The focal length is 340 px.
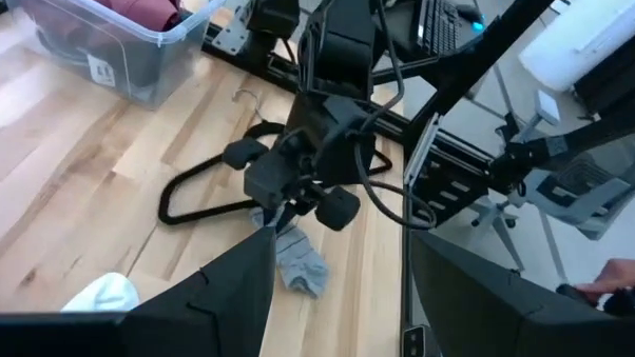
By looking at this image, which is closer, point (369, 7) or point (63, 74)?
point (369, 7)

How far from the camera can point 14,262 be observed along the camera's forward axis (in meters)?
0.344

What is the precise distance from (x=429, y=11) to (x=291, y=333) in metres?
1.062

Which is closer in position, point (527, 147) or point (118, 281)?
point (118, 281)

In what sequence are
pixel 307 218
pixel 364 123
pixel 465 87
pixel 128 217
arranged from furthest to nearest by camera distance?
pixel 465 87
pixel 307 218
pixel 128 217
pixel 364 123

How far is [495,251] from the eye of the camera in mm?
2118

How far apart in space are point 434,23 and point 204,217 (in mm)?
935

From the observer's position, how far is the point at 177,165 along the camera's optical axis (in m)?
0.496

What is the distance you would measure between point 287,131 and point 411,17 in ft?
2.914

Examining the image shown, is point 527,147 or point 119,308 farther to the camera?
point 527,147

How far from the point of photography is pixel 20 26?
1.566 feet

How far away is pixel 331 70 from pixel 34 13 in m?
0.421

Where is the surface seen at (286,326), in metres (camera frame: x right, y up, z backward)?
(-0.039, -0.184, -0.418)

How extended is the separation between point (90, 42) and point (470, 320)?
0.563 metres

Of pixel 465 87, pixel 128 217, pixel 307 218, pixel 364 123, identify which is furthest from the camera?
pixel 465 87

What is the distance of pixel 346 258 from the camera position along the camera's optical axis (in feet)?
1.690

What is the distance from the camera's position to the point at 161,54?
0.455m

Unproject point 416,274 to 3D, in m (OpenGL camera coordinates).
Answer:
(0.029, -0.028, -0.101)

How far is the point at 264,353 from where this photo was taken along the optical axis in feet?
1.282

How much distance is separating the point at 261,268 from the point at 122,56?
1.631 ft

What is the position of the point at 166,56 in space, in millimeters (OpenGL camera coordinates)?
(-208, 168, -466)

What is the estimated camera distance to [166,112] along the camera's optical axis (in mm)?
548

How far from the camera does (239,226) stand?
0.475 meters
